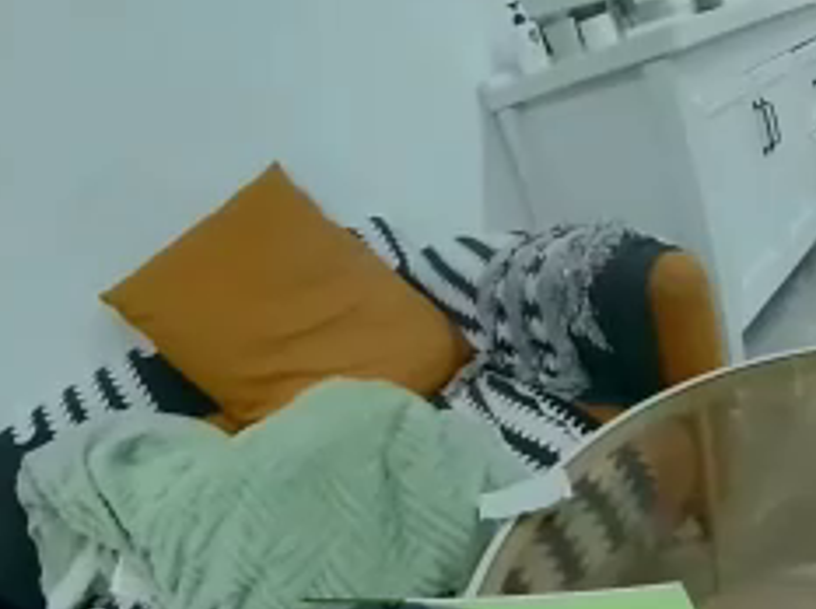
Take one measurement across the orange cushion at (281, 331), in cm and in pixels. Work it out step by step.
Actual size ≈ 35.9 cm
Endpoints: (216, 401), (363, 246)
Size in pixels = √((363 - 216)² + (401 - 246)²) = 214 px
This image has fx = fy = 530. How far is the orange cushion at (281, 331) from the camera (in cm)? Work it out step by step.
Depth = focal length · actual size / size in pixels = 530 · 35.9 / 214 = 88.9 cm
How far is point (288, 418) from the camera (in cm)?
59.4
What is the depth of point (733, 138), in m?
0.928
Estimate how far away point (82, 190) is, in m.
0.834
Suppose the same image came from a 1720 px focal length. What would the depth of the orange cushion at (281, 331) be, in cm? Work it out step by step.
Depth = focal length · actual size / size in pixels = 1720 · 35.9 / 214 = 288.5 cm
